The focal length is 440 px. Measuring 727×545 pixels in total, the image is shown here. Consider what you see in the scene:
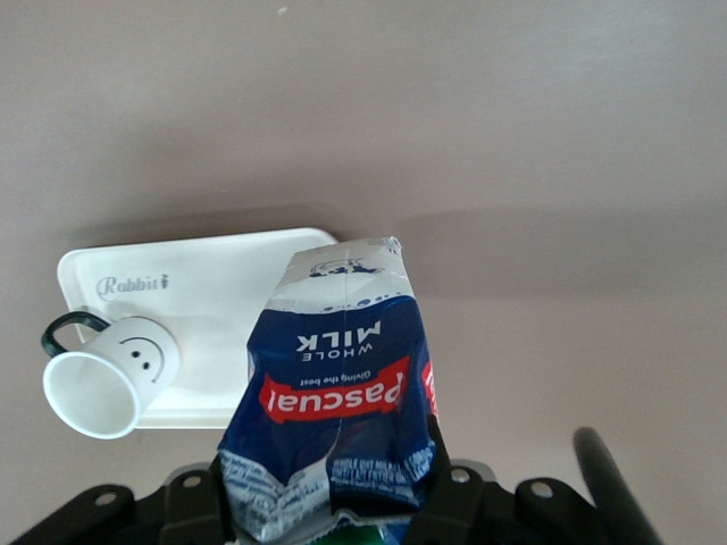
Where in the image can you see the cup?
(108,380)

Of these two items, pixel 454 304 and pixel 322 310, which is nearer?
pixel 322 310

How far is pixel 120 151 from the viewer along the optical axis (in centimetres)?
41.1

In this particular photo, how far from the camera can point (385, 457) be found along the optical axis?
0.113 metres

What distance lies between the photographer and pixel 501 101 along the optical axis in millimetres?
351

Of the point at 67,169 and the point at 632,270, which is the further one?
the point at 67,169

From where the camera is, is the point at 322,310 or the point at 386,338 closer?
the point at 386,338

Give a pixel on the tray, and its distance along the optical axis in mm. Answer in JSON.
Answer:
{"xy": [217, 285], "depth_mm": 440}

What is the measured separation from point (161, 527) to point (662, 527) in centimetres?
56.8

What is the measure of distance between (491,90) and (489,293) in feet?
0.577

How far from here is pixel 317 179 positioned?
394mm

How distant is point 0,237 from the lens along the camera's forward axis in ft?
1.519

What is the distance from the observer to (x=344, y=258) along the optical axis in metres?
0.229

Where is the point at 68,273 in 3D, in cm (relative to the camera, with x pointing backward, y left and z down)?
(-45.6, 31.1, -0.1)

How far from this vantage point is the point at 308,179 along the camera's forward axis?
1.297ft

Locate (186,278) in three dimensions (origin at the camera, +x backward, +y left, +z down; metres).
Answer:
(-0.443, 0.181, 0.004)

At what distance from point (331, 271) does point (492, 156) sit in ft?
0.720

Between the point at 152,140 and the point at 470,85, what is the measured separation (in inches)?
11.30

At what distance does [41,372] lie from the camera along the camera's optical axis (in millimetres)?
520

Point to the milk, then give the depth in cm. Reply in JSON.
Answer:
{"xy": [335, 387], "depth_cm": 13.6}
